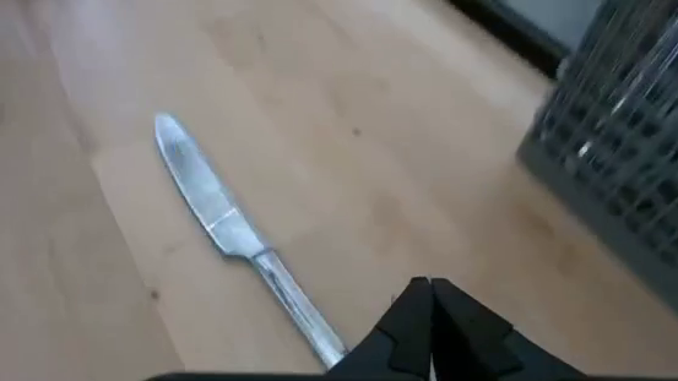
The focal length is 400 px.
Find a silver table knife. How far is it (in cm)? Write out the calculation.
Location: (234, 234)
Endpoints: (225, 254), (257, 231)
Size in pixels = sqrt((257 - 225)^2 + (254 - 231)^2) = 39 px
True size ≈ 1.8 cm
Distance = focal length * true size / size in pixels = 400 * 1.8 / 39 = 18.5 cm
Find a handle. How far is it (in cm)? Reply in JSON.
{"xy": [326, 344], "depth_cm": 16.1}
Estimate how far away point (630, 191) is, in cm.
19.0
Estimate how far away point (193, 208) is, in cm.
18.9
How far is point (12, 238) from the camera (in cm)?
16.7
